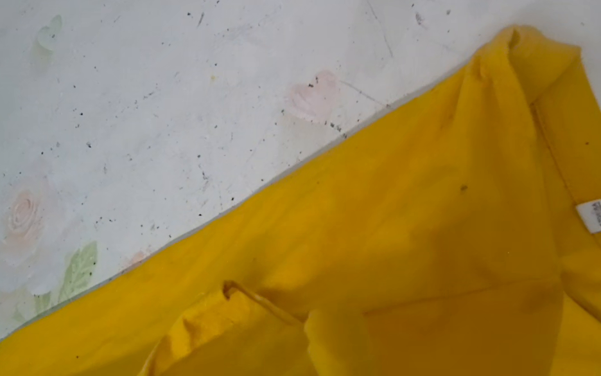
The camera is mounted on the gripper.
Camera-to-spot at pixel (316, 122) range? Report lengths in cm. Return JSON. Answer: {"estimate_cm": 27.4}
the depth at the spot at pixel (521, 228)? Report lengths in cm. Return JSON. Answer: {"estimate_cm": 19.0}
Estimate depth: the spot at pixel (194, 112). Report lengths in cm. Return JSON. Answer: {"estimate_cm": 32.8}
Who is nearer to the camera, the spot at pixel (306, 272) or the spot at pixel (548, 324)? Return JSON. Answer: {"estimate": "spot at pixel (548, 324)"}
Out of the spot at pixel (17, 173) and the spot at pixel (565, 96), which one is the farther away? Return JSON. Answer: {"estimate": "spot at pixel (17, 173)"}
